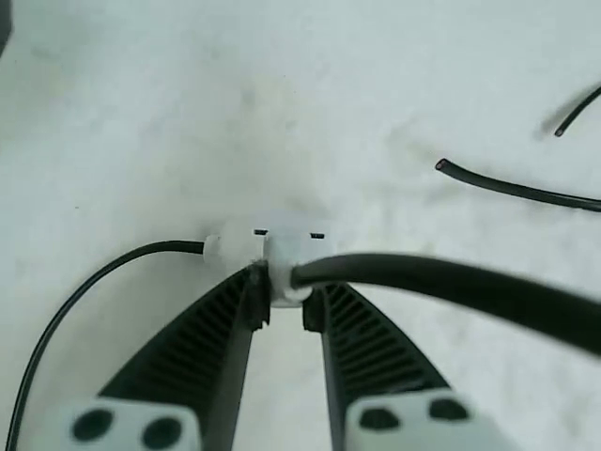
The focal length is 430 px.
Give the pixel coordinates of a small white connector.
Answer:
[274, 241]

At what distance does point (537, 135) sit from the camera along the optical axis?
0.194 m

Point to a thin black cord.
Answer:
(142, 253)

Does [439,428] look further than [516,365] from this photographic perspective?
No

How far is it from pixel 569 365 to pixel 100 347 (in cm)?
20.2

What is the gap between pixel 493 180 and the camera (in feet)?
0.600

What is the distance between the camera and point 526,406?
174 millimetres

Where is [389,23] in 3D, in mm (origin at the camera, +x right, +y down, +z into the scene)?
(47, -98, 215)

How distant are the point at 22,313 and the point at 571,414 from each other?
0.242 meters

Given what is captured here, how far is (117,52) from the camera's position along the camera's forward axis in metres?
0.238

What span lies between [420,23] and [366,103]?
0.050 m

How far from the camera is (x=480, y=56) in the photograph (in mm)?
206

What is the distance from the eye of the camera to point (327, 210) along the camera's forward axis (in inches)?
7.98

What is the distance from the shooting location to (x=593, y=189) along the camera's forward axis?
0.187m

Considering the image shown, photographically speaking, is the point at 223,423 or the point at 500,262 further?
the point at 500,262

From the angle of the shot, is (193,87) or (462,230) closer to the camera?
(462,230)

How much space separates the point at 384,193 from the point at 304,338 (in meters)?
0.076

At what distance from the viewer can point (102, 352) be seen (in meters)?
0.195

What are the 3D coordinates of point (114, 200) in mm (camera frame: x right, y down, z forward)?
(-91, -10, 215)
